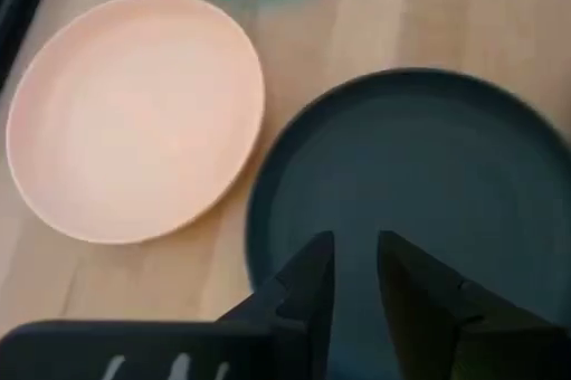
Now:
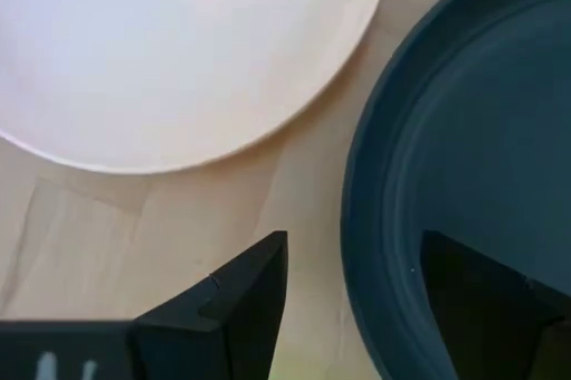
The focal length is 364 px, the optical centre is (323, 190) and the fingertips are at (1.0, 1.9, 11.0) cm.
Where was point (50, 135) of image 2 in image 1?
[86, 228]
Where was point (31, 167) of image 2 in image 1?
[74, 250]
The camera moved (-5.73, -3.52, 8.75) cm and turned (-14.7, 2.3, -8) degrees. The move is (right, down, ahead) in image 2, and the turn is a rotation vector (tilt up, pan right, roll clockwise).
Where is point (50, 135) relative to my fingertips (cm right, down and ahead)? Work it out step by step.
Same point in image 1: (86, 228)
Lens distortion: small
Without the rotation = (86, 228) rotated by (14.7, -2.3, 8) degrees = (64, 98)
Shift in y = 98 − 135 = -37 px
Pixels from centre = 98 − 190 = -92 px
Depth = (focal length × move down − pixels from centre × move ahead) ÷ shift = (364 × (-3.52) − (-92) × 8.75) ÷ (-37) = (-1281.28 − (-805)) ÷ (-37) = -476.28 ÷ (-37) = 12.9 cm
Right of the camera ≈ -9.9 cm
Down from the camera ≈ -2.0 cm
From the fingertips = (right, down, depth) − fingertips = (-9.9, -2.0, 12.9) − (1.0, 1.9, 11.0) = (-10.9, -3.9, 1.9) cm
Between the fingers? no
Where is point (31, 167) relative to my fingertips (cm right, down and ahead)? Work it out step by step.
Same point in image 1: (74, 250)
Lens distortion: small
Without the rotation = (74, 250) rotated by (14.7, -2.3, 8) degrees = (52, 119)
Shift in y = 119 − 167 = -48 px
Pixels from centre = 119 − 190 = -71 px
Depth = (focal length × move down − pixels from centre × move ahead) ÷ shift = (364 × (-3.52) − (-71) × 8.75) ÷ (-48) = (-1281.28 − (-621.25)) ÷ (-48) = -660.03 ÷ (-48) = 13.8 cm
Right of the camera ≈ -11.3 cm
Down from the camera ≈ -0.9 cm
From the fingertips = (right, down, depth) − fingertips = (-11.3, -0.9, 13.8) − (1.0, 1.9, 11.0) = (-12.3, -2.8, 2.8) cm
Between the fingers? no
